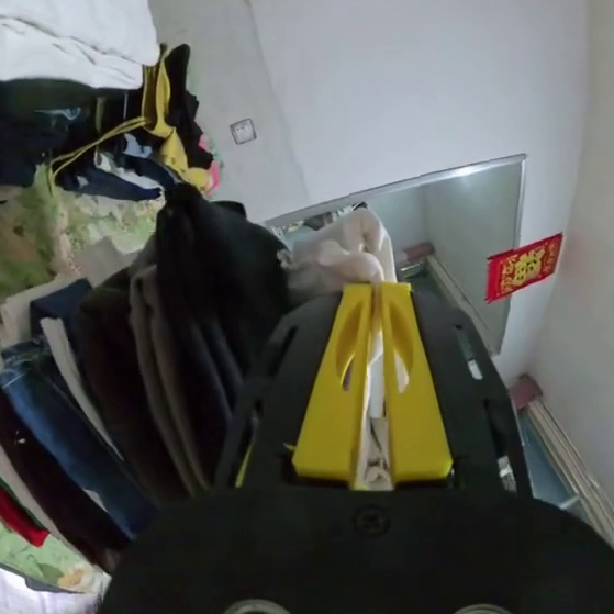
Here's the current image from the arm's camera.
What is the distance between the camera and the surface at (278, 458) (mm)? Answer in JSON. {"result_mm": 68}
How far into the scene is the surface at (324, 404), counting from the camera (mm)? Answer in JSON. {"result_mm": 78}
Report the depth value at the surface at (426, 408). Report lengths in mm. Answer in JSON. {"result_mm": 71}
How far away from the viewer does the surface at (437, 465) sit (mm)? Answer in JSON. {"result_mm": 59}
please estimate depth for the surface at (467, 512)
Report lengths in mm. Answer in JSON. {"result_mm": 45}
closer one? the surface at (532, 248) / the surface at (508, 543)
Answer in JSON. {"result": "surface at (508, 543)"}
Measure the straight-line distance from the surface at (324, 404) to the surface at (508, 543). Report lengths in mm. Answer in JSON. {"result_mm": 52}
